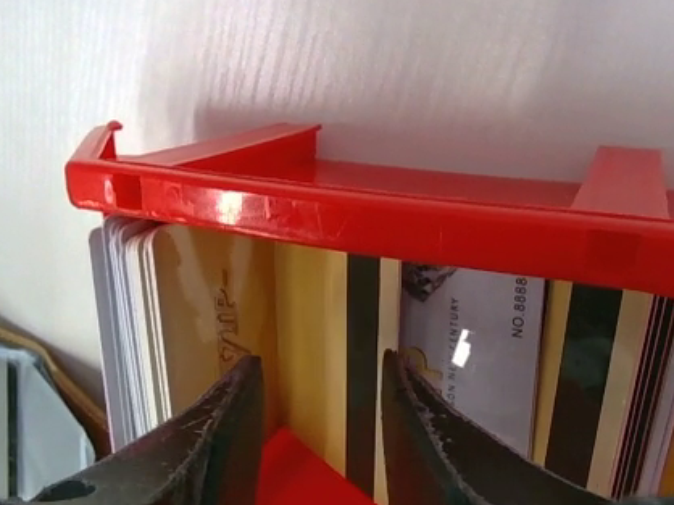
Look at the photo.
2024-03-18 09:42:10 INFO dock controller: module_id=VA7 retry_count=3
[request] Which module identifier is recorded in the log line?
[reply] VA7
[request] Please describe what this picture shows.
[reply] A close-up view shows a glossy red holder containing gold and silver cards against a pale surface, with dark gripper fingers at the lower edge.
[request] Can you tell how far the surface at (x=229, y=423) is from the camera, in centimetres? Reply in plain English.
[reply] The surface at (x=229, y=423) appears at a camera distance of 10.0 cm.
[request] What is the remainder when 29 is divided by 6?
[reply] Five
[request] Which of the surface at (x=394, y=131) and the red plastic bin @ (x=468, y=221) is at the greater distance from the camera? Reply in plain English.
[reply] Of the pair the surface at (x=394, y=131) and the red plastic bin @ (x=468, y=221), the one farther out is the surface at (x=394, y=131).
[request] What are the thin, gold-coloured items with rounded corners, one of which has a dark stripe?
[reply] Plastic cards
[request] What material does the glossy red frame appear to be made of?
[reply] Plastic
